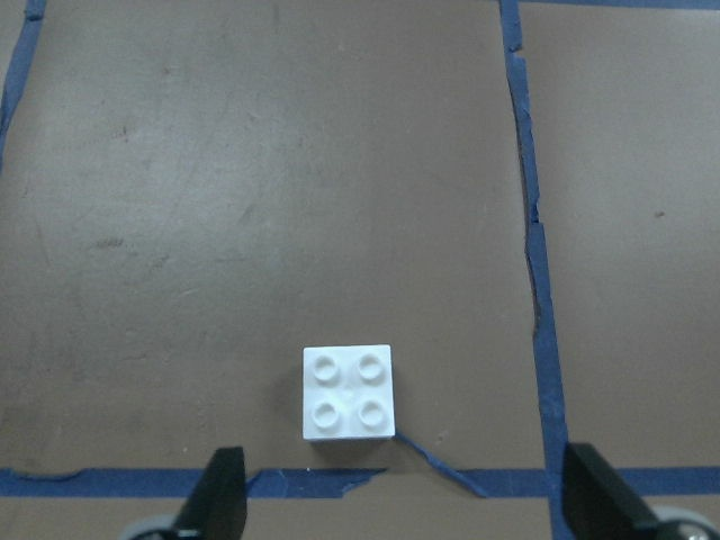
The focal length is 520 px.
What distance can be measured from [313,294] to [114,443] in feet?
0.30

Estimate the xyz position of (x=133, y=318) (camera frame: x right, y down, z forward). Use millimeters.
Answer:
(-93, 21, 207)

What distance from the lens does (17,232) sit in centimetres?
21.7

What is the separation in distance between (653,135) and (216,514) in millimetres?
244

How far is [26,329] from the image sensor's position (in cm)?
20.4

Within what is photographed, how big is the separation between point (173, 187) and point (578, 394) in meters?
0.19

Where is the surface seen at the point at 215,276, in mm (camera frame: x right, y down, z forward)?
(-62, 4, 214)

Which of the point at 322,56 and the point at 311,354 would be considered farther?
the point at 322,56

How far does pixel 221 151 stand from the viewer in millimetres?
234

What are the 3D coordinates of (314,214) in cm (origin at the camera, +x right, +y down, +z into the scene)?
(-2.3, -2.3, 22.6)

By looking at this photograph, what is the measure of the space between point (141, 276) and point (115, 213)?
1.26 inches

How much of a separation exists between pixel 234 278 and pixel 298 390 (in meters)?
0.05

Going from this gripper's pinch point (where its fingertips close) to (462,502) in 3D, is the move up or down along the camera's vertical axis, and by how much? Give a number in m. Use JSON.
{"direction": "down", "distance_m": 0.026}

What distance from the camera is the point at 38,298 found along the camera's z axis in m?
0.21

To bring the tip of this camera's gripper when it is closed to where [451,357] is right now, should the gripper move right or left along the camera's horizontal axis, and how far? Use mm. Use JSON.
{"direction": "right", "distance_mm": 23}

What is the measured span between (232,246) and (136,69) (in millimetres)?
105

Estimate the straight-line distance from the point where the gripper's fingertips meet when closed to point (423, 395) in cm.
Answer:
4.4

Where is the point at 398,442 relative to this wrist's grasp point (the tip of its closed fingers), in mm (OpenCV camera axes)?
(1, 6, 35)

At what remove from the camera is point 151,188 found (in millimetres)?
227

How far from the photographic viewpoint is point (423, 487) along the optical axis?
0.19 m

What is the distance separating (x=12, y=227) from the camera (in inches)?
8.57

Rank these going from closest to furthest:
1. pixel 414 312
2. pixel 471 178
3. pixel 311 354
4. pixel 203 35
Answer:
pixel 311 354 < pixel 414 312 < pixel 471 178 < pixel 203 35

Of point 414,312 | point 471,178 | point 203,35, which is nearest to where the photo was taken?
point 414,312

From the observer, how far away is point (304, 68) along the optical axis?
25.2cm

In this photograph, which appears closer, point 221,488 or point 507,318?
point 221,488

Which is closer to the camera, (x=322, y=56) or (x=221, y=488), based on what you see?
(x=221, y=488)

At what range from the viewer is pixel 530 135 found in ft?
0.80
